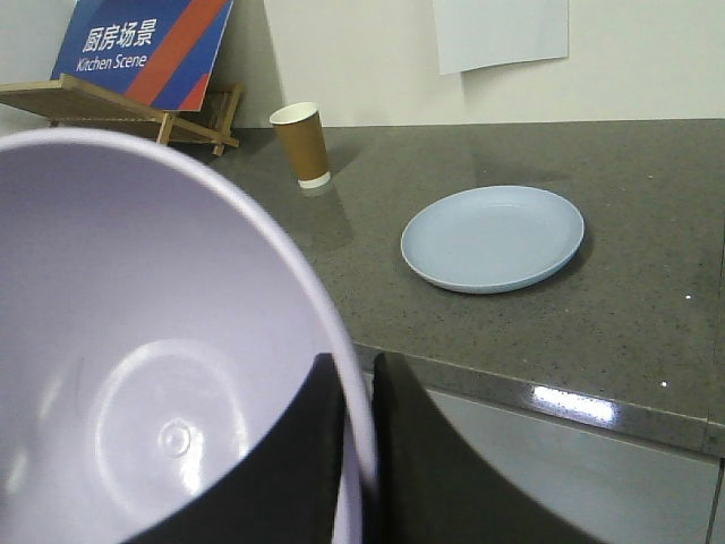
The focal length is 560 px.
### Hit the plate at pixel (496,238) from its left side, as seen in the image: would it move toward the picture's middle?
no

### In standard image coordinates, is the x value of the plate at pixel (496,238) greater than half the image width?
yes

